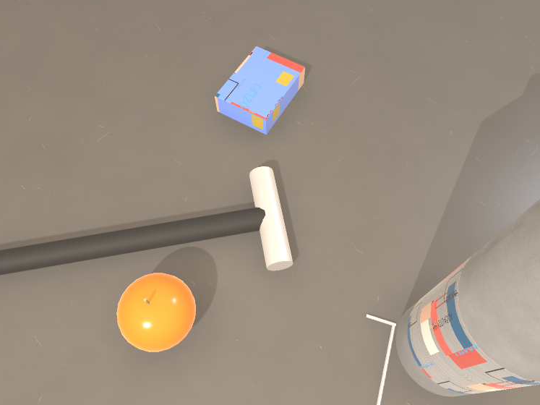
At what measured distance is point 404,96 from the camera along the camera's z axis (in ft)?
1.787

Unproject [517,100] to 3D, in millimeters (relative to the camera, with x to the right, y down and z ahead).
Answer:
(314, -130, 541)

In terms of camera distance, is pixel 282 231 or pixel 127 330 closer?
pixel 127 330

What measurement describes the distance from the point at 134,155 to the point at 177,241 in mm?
135

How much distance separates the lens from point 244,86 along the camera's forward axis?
515mm

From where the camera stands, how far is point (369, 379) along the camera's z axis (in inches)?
15.50

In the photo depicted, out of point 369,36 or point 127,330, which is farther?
point 369,36

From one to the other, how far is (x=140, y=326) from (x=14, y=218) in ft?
0.722

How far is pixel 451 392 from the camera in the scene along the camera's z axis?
35.8 cm

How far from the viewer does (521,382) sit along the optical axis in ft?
0.855

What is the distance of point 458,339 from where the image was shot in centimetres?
27.7

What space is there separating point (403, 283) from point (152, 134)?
0.333 m

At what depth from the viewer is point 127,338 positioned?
0.369 m

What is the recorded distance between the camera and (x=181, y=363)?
0.401 meters

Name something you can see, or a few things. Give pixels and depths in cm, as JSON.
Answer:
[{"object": "box", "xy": [260, 90], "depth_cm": 51.2}, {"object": "hex key", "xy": [387, 358], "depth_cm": 39.9}, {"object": "hammer", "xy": [162, 236], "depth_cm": 43.4}]

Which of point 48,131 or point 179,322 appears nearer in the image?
point 179,322

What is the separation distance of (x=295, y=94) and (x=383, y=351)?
1.052ft

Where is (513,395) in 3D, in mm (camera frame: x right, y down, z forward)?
(220, 174, 387)
